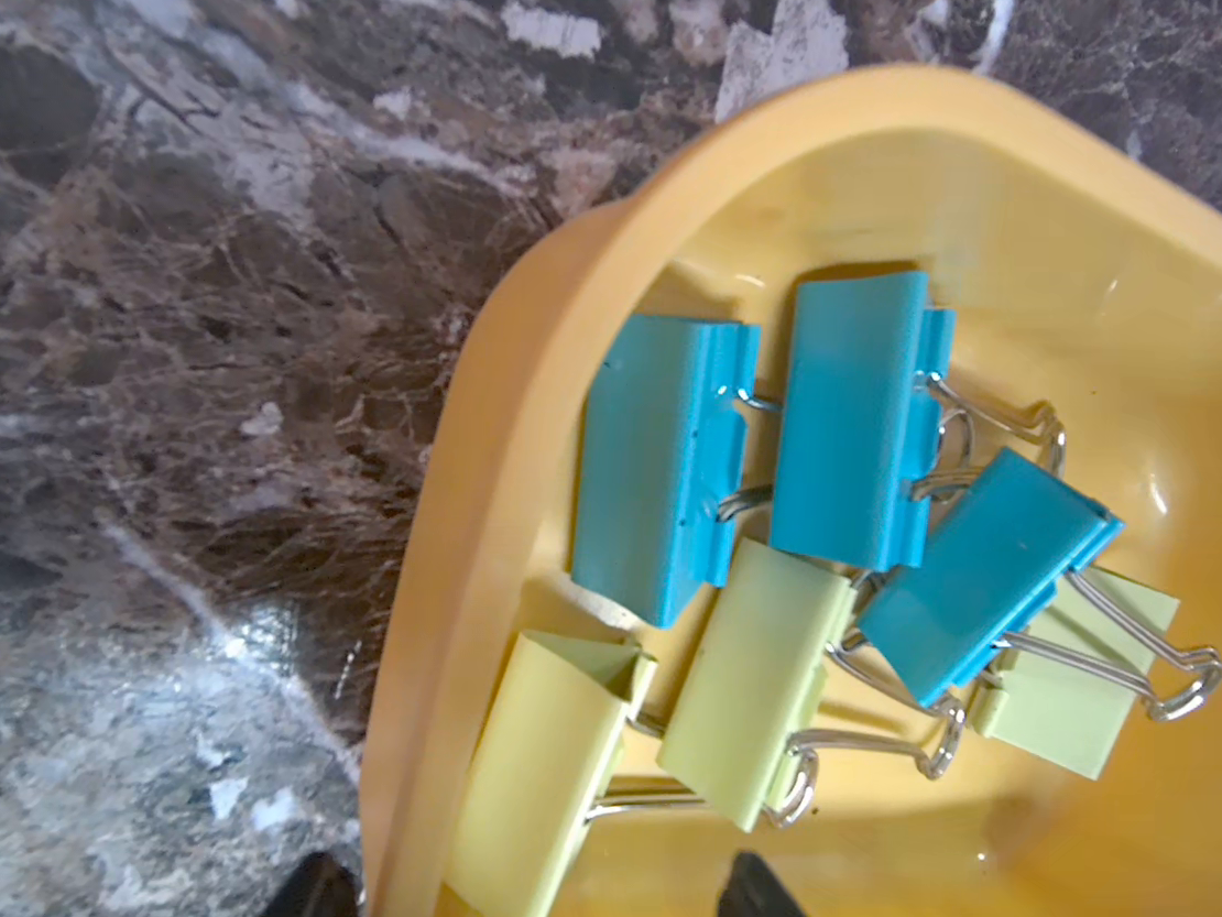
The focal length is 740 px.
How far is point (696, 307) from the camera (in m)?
0.143
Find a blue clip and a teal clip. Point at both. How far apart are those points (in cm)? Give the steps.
Blue clip: at (655, 532), depth ≈ 13.0 cm
Teal clip: at (868, 329), depth ≈ 13.3 cm
Offset in the image plane ≈ 5.1 cm
Depth offset = 13.3 − 13.0 = 0.3 cm
Total distance = √(offset in the image plane² + depth offset²) = √(5.1² + 0.3²) = 5.1 cm
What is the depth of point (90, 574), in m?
0.121
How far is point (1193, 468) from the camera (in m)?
0.188
